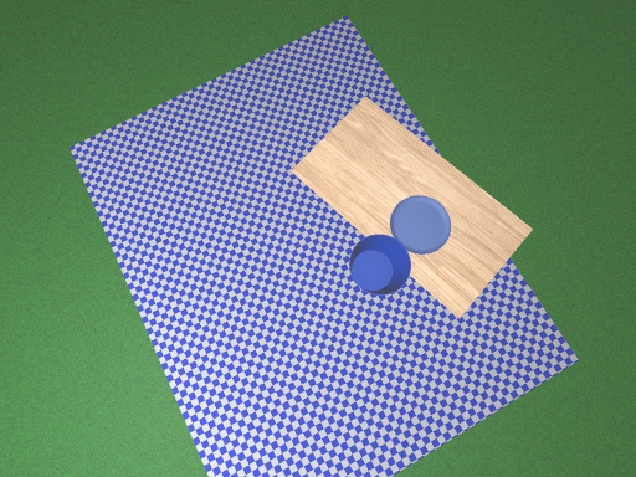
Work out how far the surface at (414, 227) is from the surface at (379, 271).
15.8 cm
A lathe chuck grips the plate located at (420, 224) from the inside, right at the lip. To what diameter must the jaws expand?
16.4 cm
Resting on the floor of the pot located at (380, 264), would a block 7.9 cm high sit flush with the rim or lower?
yes
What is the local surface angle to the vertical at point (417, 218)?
90 deg
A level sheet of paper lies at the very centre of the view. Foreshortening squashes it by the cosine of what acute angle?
12 deg
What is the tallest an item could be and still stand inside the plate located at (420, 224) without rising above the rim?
1.2 cm
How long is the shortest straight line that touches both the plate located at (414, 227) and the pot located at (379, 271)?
4.0 cm
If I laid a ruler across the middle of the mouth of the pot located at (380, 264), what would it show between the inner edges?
14.2 cm
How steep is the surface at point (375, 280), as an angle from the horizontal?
0 deg
